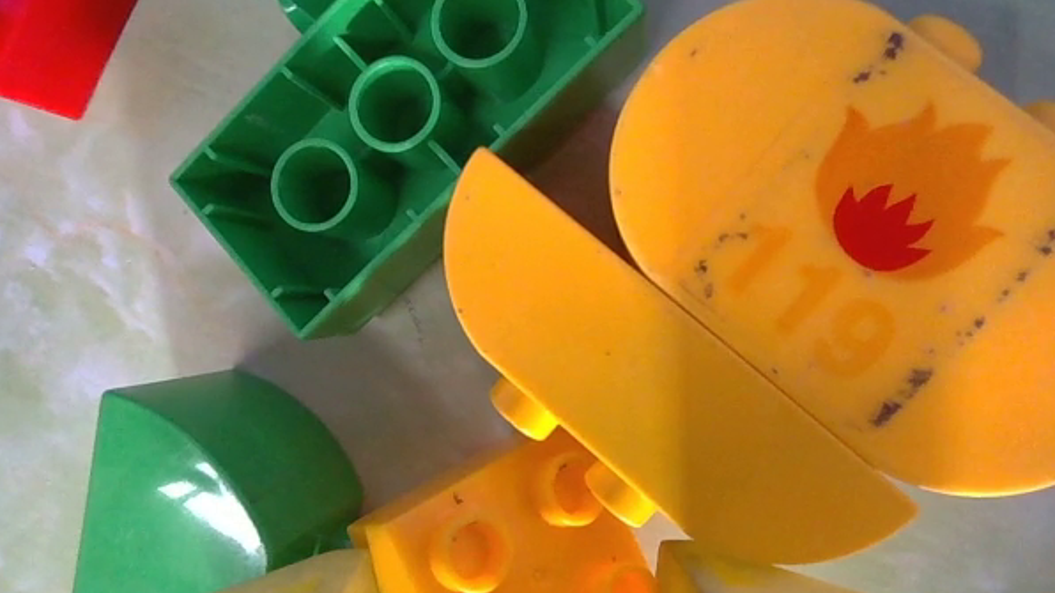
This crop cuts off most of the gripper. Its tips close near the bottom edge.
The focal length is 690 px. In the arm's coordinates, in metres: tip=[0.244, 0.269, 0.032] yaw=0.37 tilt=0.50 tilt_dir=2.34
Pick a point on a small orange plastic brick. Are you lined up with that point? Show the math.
Small orange plastic brick: at (517, 586)
Spot straight below the gripper: (517, 579)
Error right in the picture: about 0.002 m
Error up in the picture: about 0.002 m
Picture right, in the arm's axes = (cos(yaw), sin(yaw)) = (cos(0.37), sin(0.37)) = (0.932, 0.362)
Picture up, in the arm's axes = (-sin(yaw), cos(yaw)) = (-0.362, 0.932)
Move = error right * picture right + error up * picture up = 0.002 * (0.932, 0.362) + 0.002 * (-0.362, 0.932) = (0.001, 0.003) m
New position = tip + move = (0.244, 0.269) + (0.001, 0.003) = (0.245, 0.272) m
Length of the move = sqrt(0.001^2 + 0.003^2) = 0.003 m
Lined up (within 0.02 m)? 0.003 < 0.02, so yes
